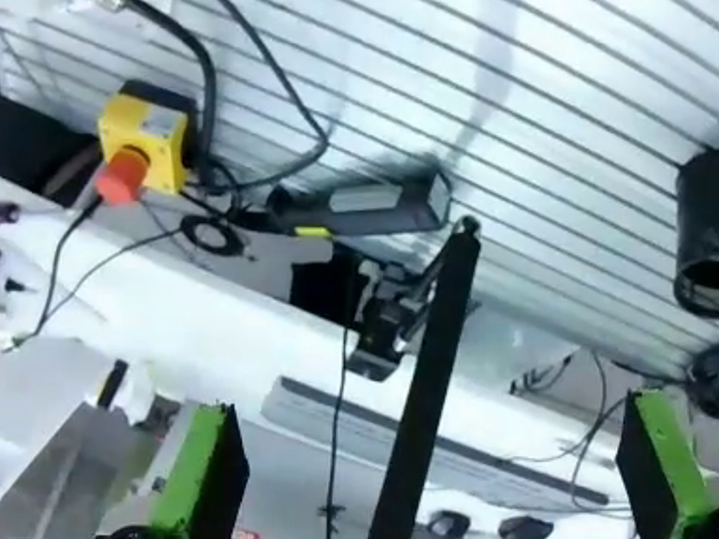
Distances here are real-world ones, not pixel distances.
how far away is point (626,509) from point (458,282)
Answer in a sentence. Answer: I'd say 21.6 in.
Of the two, point (171,414) and point (458,282), which one is farther back? Tell me briefly. Answer: Point (171,414), by depth.
Distance, point (455,211) to point (171,414)? Tell me briefly. Answer: Around 20.9 in, point to point.
How far into the scene is point (367,455), counting from the camera? Tell me briefly. Answer: Estimated at 32.7 in.
